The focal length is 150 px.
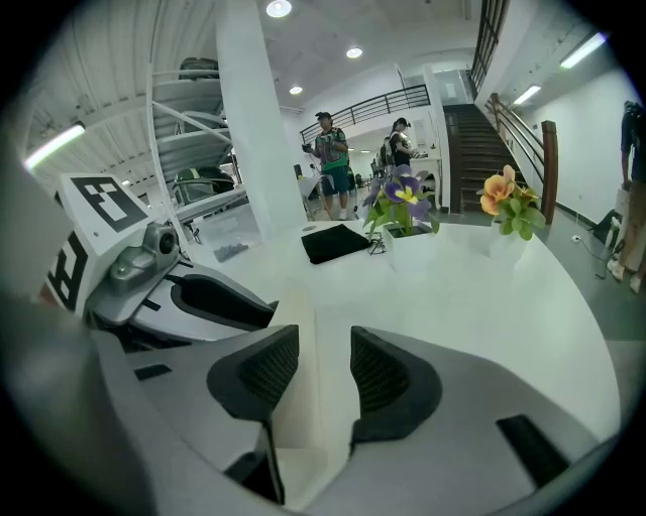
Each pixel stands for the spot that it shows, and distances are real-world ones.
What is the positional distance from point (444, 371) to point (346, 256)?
0.941 ft

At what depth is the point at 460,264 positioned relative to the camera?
0.683ft

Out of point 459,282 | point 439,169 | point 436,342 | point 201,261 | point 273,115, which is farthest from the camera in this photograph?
point 439,169

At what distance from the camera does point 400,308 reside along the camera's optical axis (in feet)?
0.57

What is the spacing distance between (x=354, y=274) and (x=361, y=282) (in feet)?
0.09

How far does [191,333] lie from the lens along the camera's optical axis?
0.07 metres

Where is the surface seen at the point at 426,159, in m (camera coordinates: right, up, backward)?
(1.470, 1.379, -1.782)

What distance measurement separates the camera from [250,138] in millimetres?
648

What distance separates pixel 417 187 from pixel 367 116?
641.4 centimetres

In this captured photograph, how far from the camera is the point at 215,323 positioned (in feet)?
0.28

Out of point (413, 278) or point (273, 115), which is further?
point (273, 115)

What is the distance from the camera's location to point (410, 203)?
0.554 feet

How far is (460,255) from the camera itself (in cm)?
22.8

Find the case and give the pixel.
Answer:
(294, 403)

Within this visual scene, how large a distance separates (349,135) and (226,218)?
602.7 cm

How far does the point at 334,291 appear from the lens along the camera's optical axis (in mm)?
235

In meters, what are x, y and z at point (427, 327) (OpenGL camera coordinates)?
(0.112, -0.081, -0.141)

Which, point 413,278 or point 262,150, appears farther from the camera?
point 262,150
